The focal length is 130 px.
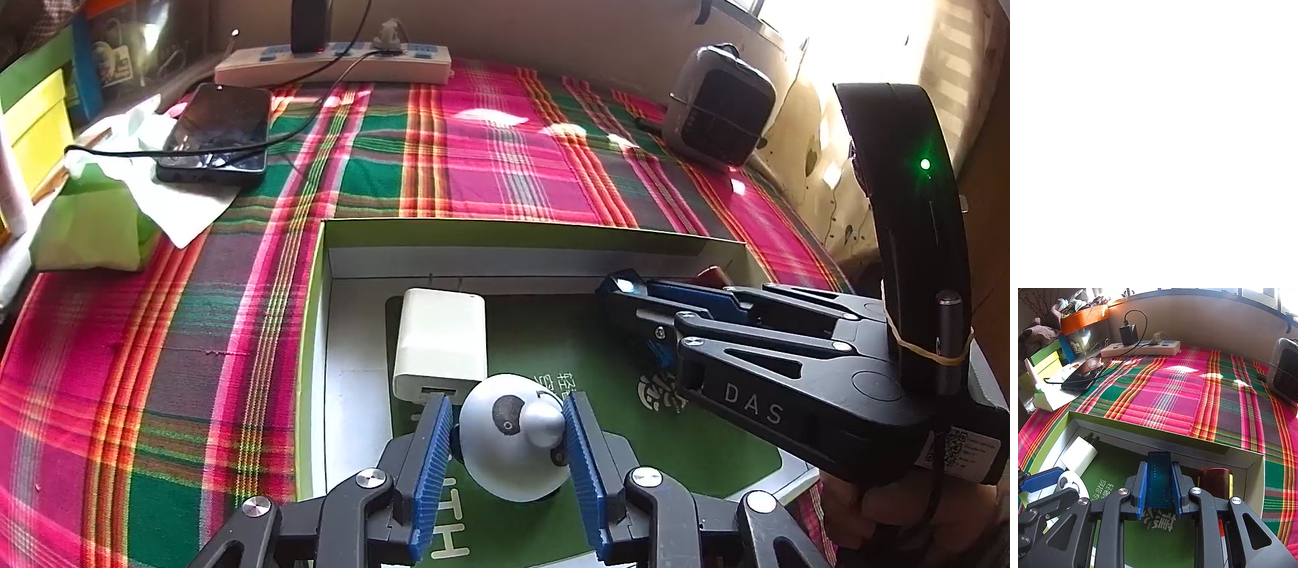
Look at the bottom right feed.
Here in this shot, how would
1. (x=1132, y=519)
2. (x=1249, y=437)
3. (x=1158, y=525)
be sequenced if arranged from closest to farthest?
1. (x=1132, y=519)
2. (x=1158, y=525)
3. (x=1249, y=437)

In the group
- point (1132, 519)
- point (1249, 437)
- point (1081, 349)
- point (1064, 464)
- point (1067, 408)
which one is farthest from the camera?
point (1081, 349)

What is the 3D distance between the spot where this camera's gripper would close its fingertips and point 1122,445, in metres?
0.052

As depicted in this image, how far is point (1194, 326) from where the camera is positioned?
34.1 cm

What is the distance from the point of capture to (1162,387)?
22.2 centimetres

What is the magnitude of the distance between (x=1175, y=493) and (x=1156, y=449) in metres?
0.062

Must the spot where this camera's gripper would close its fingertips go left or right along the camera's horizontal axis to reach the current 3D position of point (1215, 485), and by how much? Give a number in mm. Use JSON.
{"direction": "right", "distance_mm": 45}

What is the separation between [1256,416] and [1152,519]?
20.0 cm

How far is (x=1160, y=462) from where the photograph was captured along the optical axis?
0.390 feet

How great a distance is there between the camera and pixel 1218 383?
22.2cm

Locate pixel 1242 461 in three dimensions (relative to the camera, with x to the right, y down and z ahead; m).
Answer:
(0.082, 0.031, 0.107)

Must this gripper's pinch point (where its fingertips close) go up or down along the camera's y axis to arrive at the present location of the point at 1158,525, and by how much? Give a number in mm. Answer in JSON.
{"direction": "down", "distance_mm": 47}

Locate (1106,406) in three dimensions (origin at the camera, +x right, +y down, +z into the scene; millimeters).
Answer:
(-85, -36, 205)

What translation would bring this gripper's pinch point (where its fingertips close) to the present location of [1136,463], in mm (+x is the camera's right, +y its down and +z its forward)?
(-24, -3, 10)

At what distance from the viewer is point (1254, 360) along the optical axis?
0.309 meters

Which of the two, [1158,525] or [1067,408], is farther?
[1067,408]

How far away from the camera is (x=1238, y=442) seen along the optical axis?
0.471ft

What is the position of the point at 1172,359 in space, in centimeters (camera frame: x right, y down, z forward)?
(3.7, -17.1, 29.7)

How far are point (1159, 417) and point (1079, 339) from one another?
1.684 ft

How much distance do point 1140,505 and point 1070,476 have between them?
8.7 centimetres

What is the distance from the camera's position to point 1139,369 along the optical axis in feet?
0.885

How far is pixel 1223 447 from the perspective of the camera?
0.345 ft

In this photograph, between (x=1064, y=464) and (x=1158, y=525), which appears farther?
(x=1064, y=464)

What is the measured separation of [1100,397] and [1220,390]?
0.212 metres

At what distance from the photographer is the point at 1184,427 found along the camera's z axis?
165 millimetres

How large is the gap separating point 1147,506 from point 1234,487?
0.089 meters

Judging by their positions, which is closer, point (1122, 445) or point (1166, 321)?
point (1122, 445)
